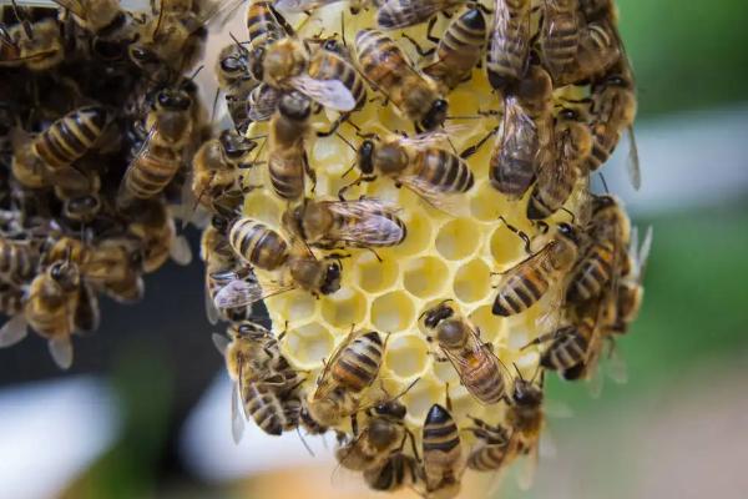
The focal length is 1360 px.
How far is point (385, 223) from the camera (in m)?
0.138
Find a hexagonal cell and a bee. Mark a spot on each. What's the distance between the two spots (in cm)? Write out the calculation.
Hexagonal cell: at (309, 344), depth ≈ 14.9 cm
Bee: at (524, 135), depth ≈ 13.5 cm
Difference across the image ≈ 3.1 cm
Depth difference = 14.9 - 13.5 = 1.4 cm
Total distance = √(difference across the image² + depth difference²) = √(3.1² + 1.4²) = 3.4 cm
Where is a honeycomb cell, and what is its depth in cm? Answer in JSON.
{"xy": [393, 312], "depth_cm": 14.9}
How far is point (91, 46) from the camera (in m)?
0.153
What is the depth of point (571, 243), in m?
0.144
